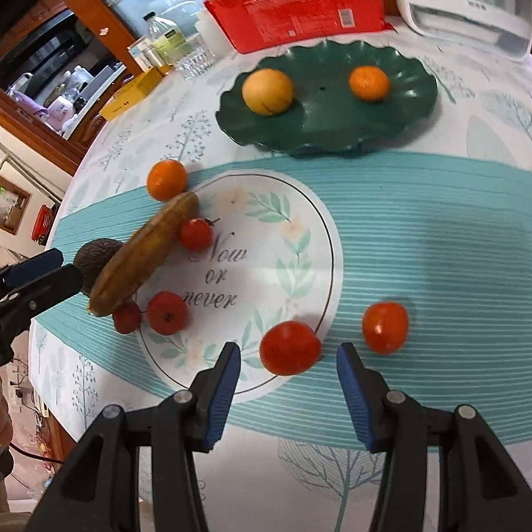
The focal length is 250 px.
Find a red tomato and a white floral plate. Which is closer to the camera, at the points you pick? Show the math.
Red tomato: at (290, 348), depth ≈ 13.8 cm
White floral plate: at (270, 268), depth ≈ 18.4 cm
Comparison: 13.8 < 18.4
Answer: red tomato
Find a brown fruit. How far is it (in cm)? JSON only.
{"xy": [149, 246], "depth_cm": 17.2}
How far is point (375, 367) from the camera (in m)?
0.145
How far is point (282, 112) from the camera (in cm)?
22.2
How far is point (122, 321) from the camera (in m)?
0.188
